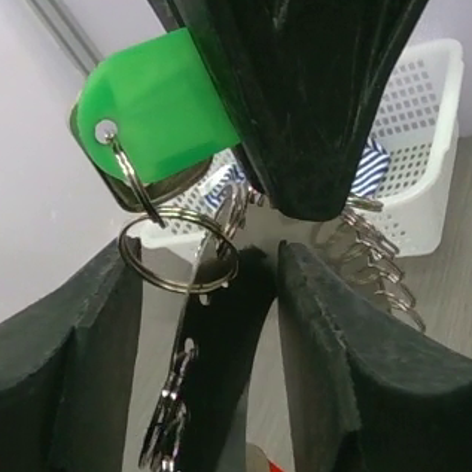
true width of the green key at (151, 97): 2.4 cm
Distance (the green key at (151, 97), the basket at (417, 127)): 69.2 cm
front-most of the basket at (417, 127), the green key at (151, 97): the green key
